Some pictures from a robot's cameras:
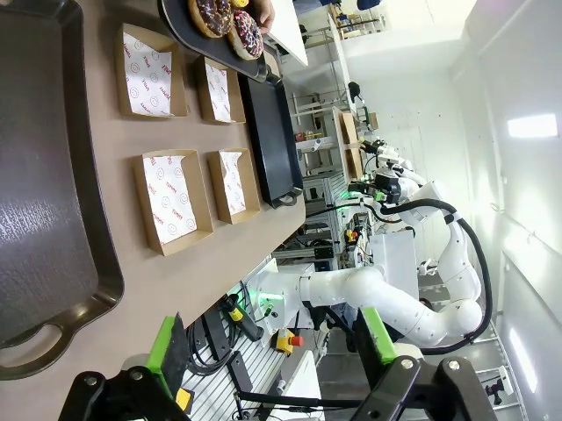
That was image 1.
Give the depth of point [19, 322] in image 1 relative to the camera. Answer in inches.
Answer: 8.7 inches
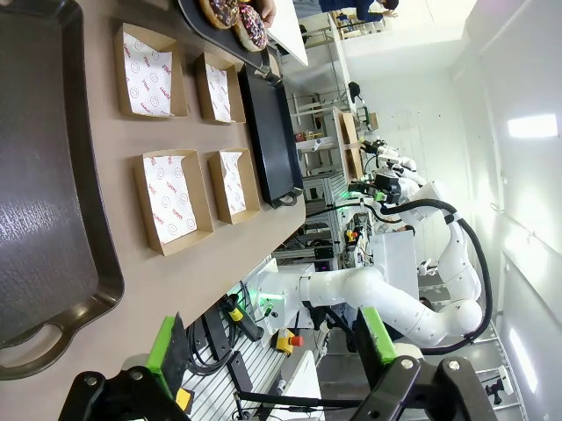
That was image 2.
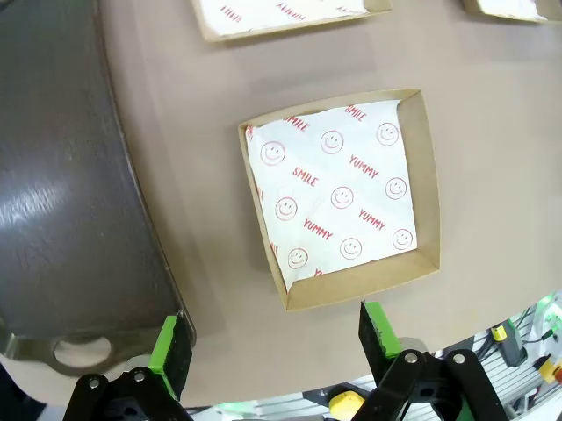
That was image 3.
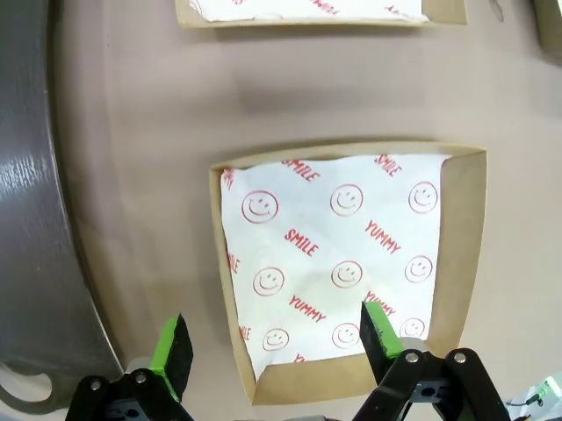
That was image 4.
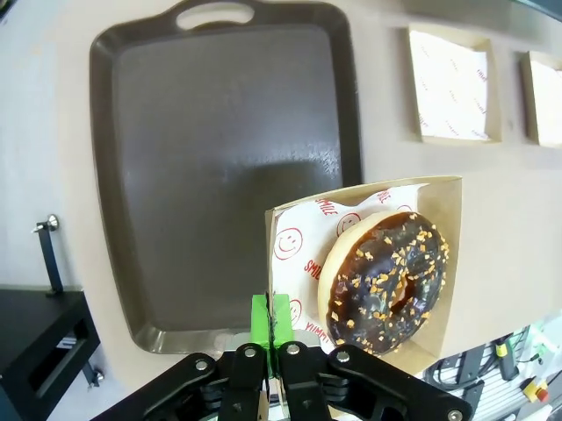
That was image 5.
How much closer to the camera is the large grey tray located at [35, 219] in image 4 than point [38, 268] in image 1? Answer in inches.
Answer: 3.9 inches
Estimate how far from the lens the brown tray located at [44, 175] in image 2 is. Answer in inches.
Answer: 10.8 inches
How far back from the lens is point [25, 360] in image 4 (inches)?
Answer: 7.4 inches
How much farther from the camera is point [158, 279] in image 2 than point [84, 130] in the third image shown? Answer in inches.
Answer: 8.7 inches
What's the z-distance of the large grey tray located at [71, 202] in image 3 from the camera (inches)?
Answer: 8.9 inches
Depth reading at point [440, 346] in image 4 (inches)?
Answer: 7.1 inches
